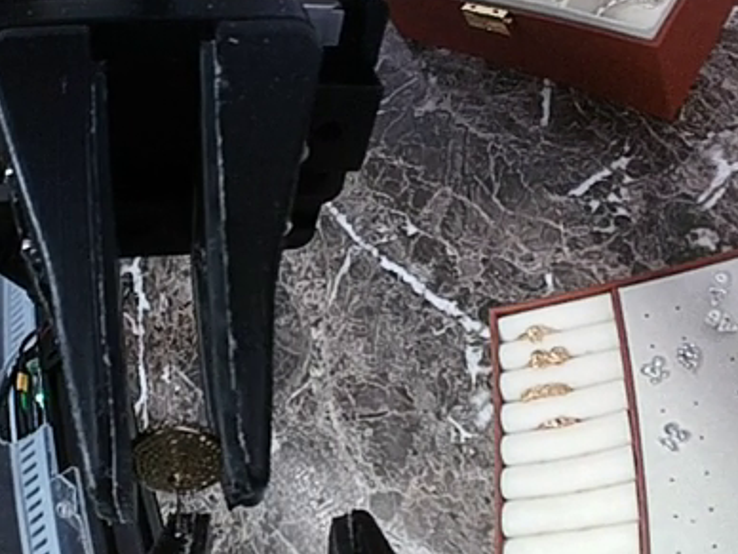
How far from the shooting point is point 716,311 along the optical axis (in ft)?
0.818

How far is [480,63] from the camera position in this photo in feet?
1.390

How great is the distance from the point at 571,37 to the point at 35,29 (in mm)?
303

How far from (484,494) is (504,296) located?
102 millimetres

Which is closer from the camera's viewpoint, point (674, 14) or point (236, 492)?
point (236, 492)

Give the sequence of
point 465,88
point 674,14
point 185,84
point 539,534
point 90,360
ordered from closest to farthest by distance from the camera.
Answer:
point 90,360 < point 185,84 < point 539,534 < point 674,14 < point 465,88

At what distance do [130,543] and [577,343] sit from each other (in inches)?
10.99

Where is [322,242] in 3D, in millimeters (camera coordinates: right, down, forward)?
(-30, -22, 412)

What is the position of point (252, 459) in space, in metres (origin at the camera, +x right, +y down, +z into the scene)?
(-0.016, 0.026, 0.090)

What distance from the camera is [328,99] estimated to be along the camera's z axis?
141 mm

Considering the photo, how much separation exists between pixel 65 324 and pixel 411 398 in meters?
0.259

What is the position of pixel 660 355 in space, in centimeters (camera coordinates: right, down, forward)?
(12.4, 3.4, 25.7)

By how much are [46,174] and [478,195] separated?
307mm

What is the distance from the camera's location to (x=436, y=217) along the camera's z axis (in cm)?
37.9

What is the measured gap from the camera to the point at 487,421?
0.306m

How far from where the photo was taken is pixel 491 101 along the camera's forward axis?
0.402 m

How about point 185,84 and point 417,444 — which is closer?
point 185,84

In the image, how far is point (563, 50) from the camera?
1.143 ft

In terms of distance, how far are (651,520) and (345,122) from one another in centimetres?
19.2

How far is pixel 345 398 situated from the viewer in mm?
348

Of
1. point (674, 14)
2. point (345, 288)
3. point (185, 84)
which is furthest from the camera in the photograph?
point (345, 288)

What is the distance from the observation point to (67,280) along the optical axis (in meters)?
0.087

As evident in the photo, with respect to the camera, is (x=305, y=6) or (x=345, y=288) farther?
(x=345, y=288)
